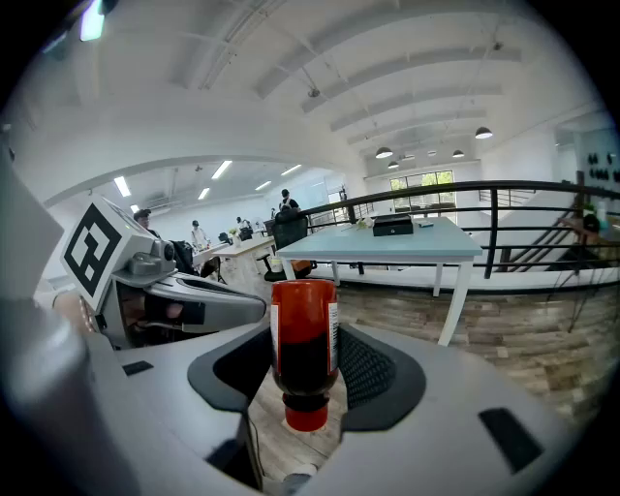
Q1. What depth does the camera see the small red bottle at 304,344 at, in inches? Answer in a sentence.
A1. Along the camera's viewing axis, the small red bottle at 304,344 is 3.4 inches out.

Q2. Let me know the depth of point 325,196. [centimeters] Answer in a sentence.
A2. The z-distance from the camera to point 325,196 is 532.9 centimeters.

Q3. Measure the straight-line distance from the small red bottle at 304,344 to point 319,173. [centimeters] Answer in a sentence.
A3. The distance from the small red bottle at 304,344 to point 319,173 is 586.2 centimeters.

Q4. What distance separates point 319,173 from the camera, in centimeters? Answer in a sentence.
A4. Point 319,173 is at a depth of 513.5 centimeters.

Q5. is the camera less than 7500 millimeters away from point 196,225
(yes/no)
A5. yes

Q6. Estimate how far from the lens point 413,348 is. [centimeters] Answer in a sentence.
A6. Point 413,348 sits 5.7 centimeters from the camera.

